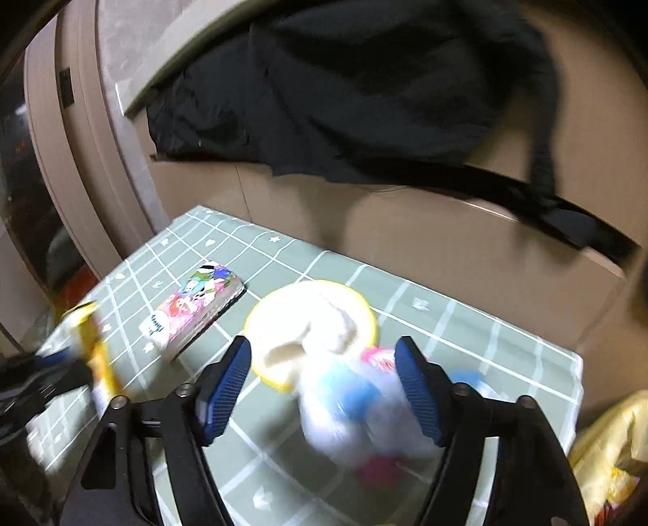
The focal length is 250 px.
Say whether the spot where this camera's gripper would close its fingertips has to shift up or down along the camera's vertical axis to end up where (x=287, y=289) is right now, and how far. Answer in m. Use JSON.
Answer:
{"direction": "up", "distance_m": 0.022}

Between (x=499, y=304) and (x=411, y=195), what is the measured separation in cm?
12.3

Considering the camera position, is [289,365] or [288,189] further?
[288,189]

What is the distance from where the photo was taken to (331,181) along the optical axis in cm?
20.0

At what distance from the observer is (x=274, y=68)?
153 millimetres

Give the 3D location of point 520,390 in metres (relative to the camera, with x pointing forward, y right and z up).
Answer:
(0.130, 0.151, -0.089)

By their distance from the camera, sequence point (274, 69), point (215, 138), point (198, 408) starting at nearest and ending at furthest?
point (198, 408) → point (274, 69) → point (215, 138)

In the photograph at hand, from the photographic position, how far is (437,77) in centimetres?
10.1

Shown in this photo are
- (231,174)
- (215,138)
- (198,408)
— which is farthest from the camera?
(231,174)

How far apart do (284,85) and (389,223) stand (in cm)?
15.3

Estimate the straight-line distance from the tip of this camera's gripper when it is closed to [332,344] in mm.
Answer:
34

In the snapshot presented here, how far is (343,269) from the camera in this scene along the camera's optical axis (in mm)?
253

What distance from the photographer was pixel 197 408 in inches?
2.58

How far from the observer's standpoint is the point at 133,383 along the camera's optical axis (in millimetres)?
175

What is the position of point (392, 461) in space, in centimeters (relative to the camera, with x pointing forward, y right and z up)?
(12.1, 4.4, -11.9)

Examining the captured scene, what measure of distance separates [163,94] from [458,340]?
554mm

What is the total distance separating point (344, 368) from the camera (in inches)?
5.67

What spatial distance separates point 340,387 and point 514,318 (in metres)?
0.168

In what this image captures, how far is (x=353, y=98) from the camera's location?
149 mm

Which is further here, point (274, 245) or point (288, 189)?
point (274, 245)

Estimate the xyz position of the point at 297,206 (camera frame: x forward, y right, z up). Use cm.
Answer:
(27.7, -2.9, 7.7)

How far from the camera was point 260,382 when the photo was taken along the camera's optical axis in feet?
0.580

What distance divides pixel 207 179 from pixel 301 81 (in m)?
0.282

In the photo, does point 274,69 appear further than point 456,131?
Yes

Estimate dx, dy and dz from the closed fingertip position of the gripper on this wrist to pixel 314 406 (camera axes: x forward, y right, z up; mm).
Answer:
(5, -6, -43)

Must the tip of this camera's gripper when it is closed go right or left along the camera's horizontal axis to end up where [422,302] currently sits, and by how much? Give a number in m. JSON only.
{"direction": "right", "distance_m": 0.087}
